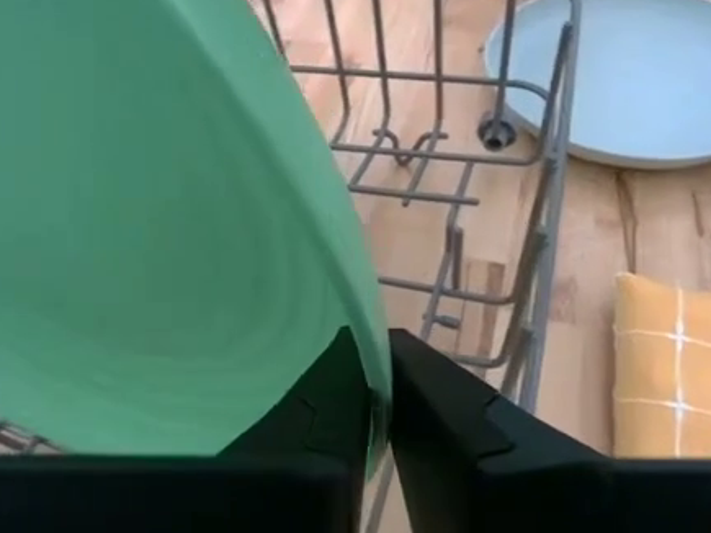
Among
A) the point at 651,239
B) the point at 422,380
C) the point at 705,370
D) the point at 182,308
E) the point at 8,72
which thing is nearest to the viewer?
the point at 422,380

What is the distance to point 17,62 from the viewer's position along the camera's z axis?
0.10 m

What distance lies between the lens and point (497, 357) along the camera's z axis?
28.1 cm

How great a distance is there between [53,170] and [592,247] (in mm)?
293

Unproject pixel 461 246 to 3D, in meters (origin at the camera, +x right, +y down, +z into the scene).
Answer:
(0.062, -0.012, 0.313)

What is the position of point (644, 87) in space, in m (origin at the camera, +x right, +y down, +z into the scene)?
(0.213, -0.132, 0.396)

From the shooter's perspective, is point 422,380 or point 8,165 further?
point 8,165

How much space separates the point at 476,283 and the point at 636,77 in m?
0.23

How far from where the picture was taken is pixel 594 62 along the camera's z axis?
0.42 meters

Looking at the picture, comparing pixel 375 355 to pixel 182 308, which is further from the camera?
pixel 182 308

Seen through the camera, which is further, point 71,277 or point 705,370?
point 705,370

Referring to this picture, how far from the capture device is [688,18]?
1.411 ft

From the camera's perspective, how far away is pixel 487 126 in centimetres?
38.6

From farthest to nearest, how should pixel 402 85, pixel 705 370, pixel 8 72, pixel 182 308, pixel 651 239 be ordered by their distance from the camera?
pixel 402 85 > pixel 651 239 > pixel 705 370 > pixel 182 308 > pixel 8 72

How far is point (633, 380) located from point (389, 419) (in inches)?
8.15

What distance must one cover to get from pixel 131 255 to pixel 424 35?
0.40m

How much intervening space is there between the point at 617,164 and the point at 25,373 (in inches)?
13.47

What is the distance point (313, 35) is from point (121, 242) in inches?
15.74

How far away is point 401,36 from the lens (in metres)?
0.46

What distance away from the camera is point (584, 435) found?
0.26 meters

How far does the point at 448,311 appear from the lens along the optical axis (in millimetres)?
304

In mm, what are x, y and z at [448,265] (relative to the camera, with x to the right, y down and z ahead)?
(56, -1, 321)

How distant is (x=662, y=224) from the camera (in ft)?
1.07
